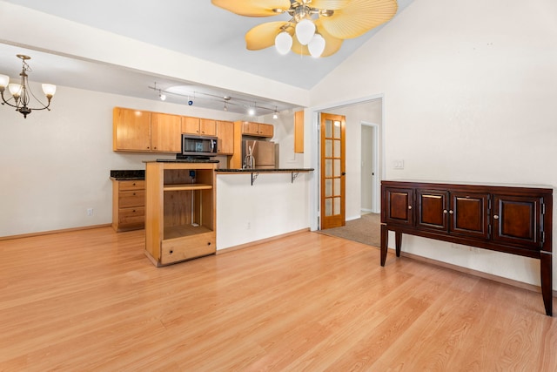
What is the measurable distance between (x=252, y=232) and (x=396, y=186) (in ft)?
6.48

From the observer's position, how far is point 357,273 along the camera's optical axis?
2727 millimetres

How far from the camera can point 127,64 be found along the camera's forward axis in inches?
108

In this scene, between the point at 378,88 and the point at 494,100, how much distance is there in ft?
4.21

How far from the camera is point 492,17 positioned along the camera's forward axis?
2.56 metres

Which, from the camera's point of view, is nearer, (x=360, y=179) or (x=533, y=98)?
(x=533, y=98)

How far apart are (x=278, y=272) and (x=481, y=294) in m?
1.85

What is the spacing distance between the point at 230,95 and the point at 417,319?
4402 mm

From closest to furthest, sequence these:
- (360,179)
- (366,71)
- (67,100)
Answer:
(366,71), (67,100), (360,179)

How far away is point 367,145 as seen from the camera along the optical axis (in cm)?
648

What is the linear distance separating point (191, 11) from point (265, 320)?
2900mm

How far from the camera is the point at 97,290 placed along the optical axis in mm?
2355

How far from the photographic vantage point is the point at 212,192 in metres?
3.23

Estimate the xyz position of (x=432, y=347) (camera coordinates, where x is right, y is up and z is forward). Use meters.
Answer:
(0.96, -1.00, 1.63)

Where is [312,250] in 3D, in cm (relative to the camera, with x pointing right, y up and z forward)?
(45, -86, 350)

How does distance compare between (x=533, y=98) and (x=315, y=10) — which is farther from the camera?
(x=533, y=98)

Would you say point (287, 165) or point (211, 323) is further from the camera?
point (287, 165)

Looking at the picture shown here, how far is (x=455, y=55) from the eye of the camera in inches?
110

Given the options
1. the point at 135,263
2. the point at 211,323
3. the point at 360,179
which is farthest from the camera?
the point at 360,179

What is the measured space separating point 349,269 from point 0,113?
5.39m

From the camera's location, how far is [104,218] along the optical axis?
15.7 feet

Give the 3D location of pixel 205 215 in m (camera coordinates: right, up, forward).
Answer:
(-0.95, -0.39, 3.44)

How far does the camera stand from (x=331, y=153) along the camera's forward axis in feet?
15.7
